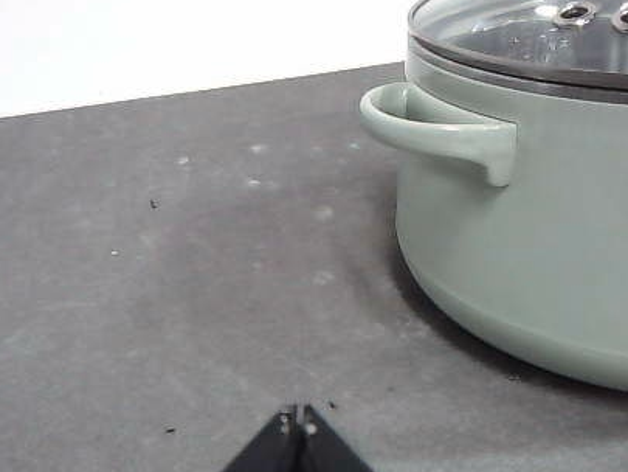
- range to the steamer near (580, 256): 10.4 inches
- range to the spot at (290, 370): 13.2 inches
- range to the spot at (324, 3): 30.5 inches
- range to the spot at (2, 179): 22.7 inches
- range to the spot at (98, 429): 12.0 inches
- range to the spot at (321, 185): 20.6 inches
